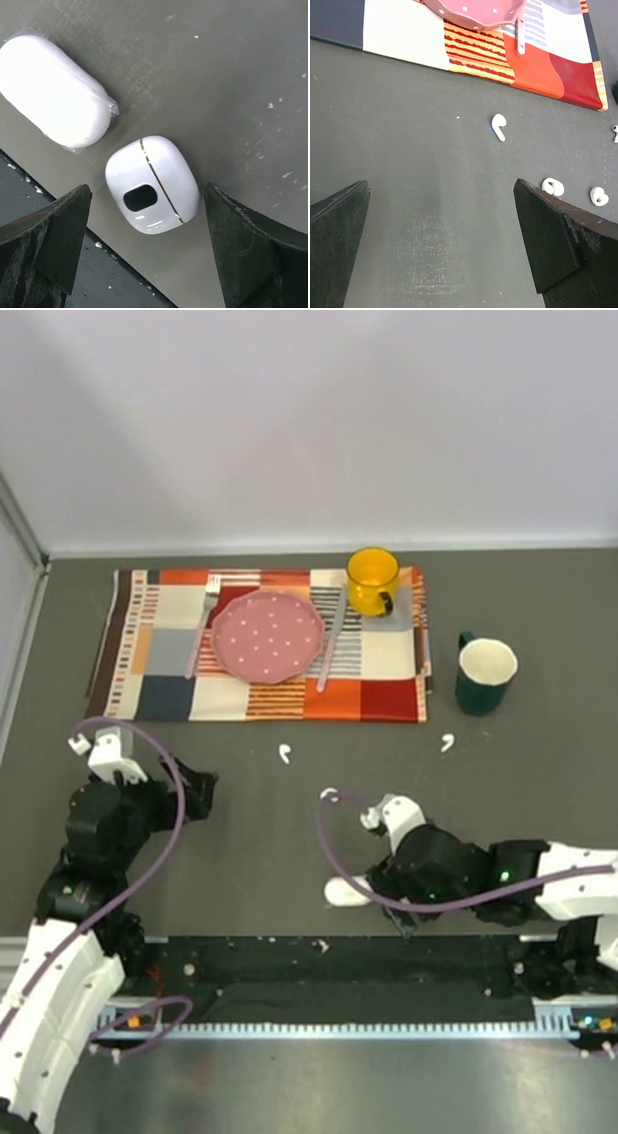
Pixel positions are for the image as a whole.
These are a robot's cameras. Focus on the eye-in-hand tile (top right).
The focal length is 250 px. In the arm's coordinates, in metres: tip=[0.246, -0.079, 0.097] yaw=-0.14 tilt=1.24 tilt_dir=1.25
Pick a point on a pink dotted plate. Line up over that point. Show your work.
Pink dotted plate: pixel (474, 13)
Spot straight below the gripper: (397, 204)
Offset right in the image ~ 0.081 m
Offset up in the image ~ 0.243 m
Image right, in the arm's axes = (cos(yaw), sin(yaw)) = (cos(-0.14), sin(-0.14)) = (0.990, -0.140)
Image up, in the arm's axes = (-sin(yaw), cos(yaw)) = (0.140, 0.990)
Move = offset right * image right + offset up * image up = 0.081 * (0.990, -0.140) + 0.243 * (0.140, 0.990) = (0.114, 0.229) m
Target = tip + move = (0.246, -0.079) + (0.114, 0.229) = (0.360, 0.150) m
Distance to move = sqrt(0.114**2 + 0.229**2) = 0.256 m
Already lined up (within 0.02 m)? 0.256 >= 0.02, so no
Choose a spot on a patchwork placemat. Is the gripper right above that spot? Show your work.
Patchwork placemat: pixel (538, 64)
Spot straight below the gripper: (397, 204)
Offset right in the image ~ 0.194 m
Offset up in the image ~ 0.208 m
Image right, in the arm's axes = (cos(yaw), sin(yaw)) = (cos(-0.14), sin(-0.14)) = (0.990, -0.140)
Image up, in the arm's axes = (-sin(yaw), cos(yaw)) = (0.140, 0.990)
Move = offset right * image right + offset up * image up = 0.194 * (0.990, -0.140) + 0.208 * (0.140, 0.990) = (0.221, 0.179) m
Target = tip + move = (0.246, -0.079) + (0.221, 0.179) = (0.467, 0.100) m
Distance to move = sqrt(0.221**2 + 0.179**2) = 0.284 m
Lined up (within 0.02 m)? 0.284 >= 0.02, so no
